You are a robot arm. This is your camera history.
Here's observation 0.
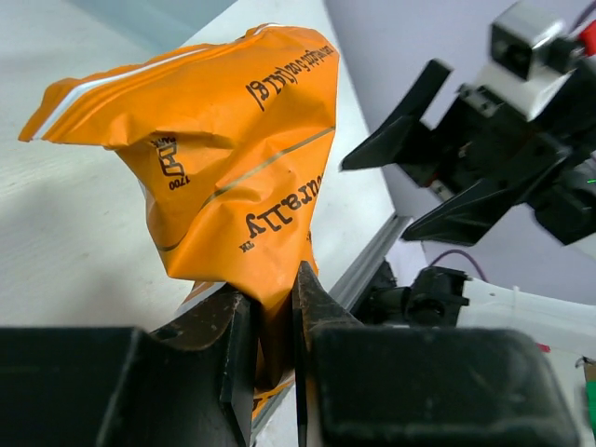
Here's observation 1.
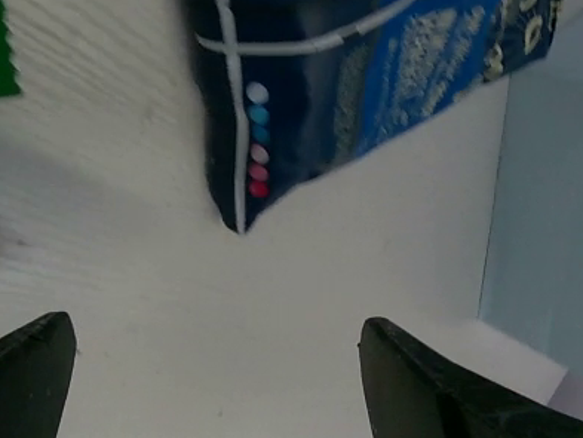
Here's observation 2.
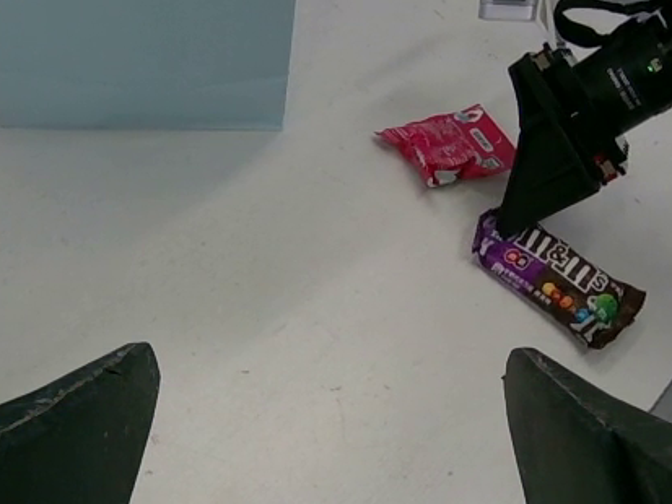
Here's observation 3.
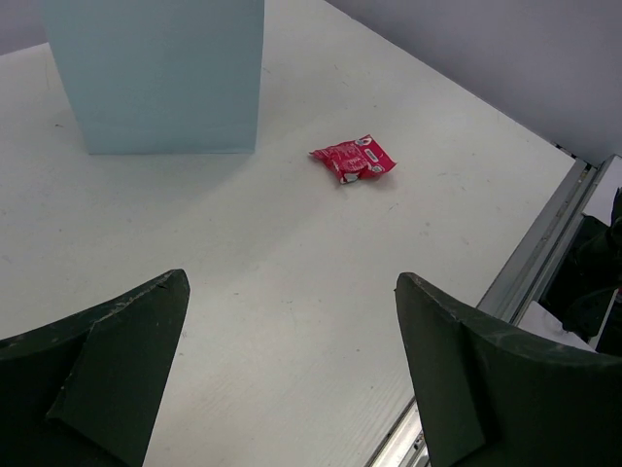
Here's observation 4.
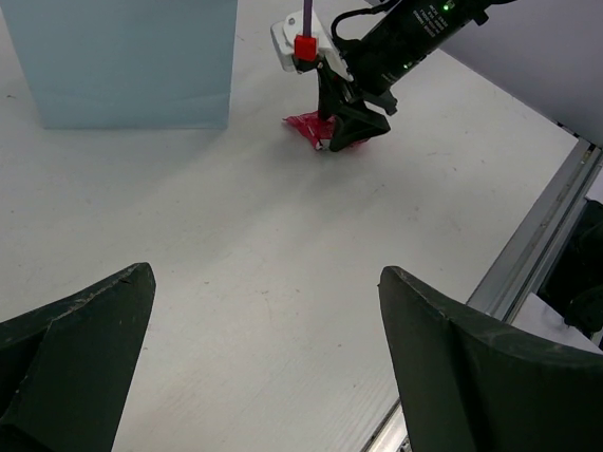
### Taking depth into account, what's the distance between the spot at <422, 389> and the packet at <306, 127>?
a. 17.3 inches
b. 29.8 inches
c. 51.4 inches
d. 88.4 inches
a.

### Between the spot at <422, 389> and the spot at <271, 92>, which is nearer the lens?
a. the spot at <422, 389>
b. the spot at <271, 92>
a.

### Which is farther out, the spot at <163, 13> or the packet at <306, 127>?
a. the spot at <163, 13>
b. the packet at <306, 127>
b.

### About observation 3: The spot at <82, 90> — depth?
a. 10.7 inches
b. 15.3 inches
b.

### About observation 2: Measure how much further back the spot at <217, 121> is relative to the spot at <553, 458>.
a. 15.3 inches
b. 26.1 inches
a.

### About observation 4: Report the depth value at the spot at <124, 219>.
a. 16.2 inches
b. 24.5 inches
a.

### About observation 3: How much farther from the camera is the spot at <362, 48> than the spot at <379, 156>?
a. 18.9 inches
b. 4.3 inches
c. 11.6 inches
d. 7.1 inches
d.

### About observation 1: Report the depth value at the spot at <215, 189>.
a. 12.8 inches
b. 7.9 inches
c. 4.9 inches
b.

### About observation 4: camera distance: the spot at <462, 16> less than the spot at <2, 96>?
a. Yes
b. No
a.

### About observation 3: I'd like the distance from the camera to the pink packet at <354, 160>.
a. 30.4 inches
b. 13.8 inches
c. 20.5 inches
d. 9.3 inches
c.

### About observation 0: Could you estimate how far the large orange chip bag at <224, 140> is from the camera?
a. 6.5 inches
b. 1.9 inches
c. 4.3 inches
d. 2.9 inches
c.

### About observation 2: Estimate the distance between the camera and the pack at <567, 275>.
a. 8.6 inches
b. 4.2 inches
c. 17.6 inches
c.

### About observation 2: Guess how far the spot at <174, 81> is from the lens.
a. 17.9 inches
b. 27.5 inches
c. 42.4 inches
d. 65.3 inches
a.

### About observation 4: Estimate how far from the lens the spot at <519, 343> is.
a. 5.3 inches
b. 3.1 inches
b.

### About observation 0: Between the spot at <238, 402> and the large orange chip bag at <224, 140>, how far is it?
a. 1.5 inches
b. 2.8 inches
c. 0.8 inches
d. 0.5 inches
b.

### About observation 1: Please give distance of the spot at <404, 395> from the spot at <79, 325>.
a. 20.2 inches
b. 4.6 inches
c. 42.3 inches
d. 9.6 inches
b.

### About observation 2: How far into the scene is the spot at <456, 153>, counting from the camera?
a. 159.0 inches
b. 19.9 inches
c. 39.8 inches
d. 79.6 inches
b.

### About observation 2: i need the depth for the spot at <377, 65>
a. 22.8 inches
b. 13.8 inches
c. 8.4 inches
a.

